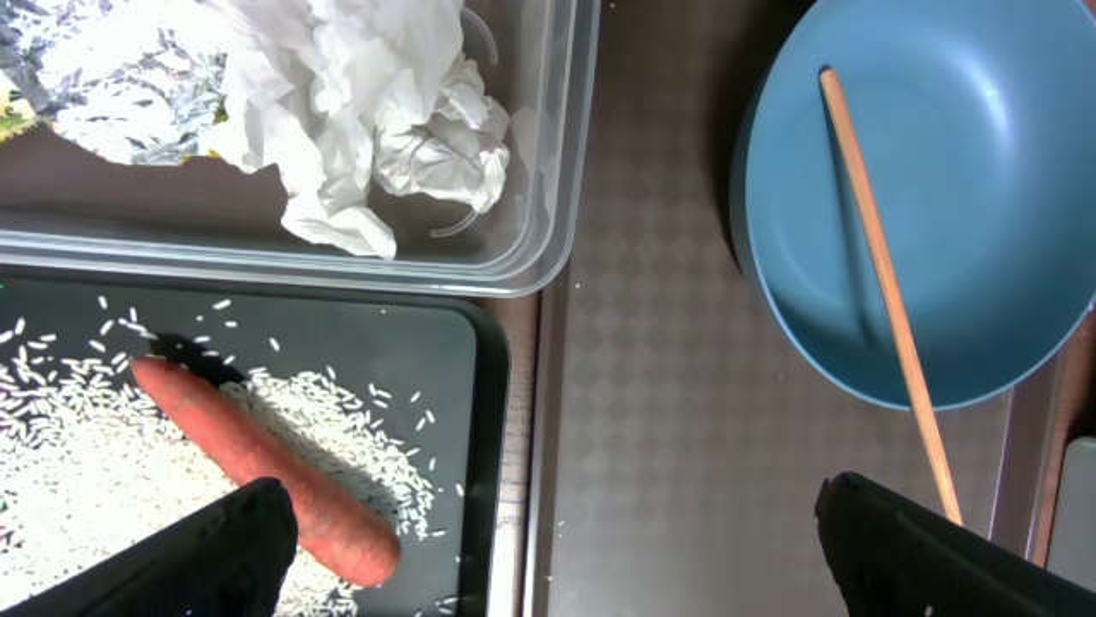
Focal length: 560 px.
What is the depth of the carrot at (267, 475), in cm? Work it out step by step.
True size ≈ 13.0 cm
Edge pixels: (132, 371), (392, 571)
Apparent size = √((392 − 132)² + (571 − 371)²) = 328 px
Distance from the camera = focal length × true size / apparent size = 560 × 13.0 / 328 = 22.2 cm
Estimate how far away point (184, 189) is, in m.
0.222
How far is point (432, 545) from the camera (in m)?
0.261
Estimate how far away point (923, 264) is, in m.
0.299
